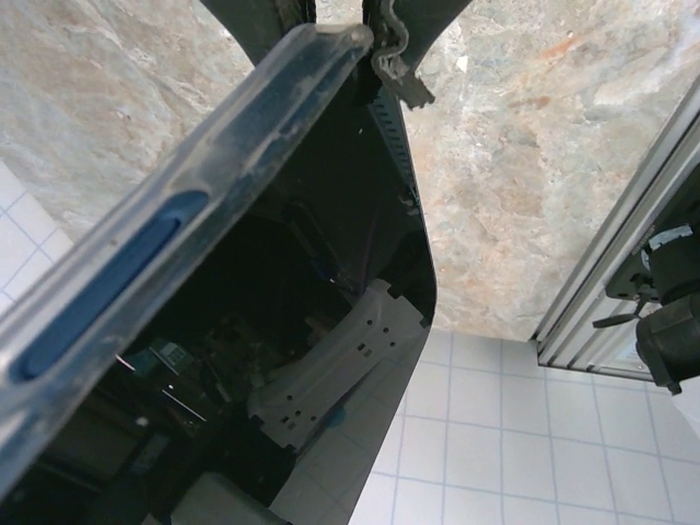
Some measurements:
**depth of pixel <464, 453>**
about 607 mm

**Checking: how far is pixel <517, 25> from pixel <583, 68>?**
about 60 mm

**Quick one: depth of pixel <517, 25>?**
about 295 mm

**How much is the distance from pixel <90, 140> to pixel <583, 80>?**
about 486 mm

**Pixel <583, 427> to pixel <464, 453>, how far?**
about 180 mm

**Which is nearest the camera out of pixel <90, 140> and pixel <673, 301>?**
pixel <673, 301>

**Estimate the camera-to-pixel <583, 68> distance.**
about 309 mm

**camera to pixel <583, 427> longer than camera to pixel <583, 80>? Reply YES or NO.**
YES

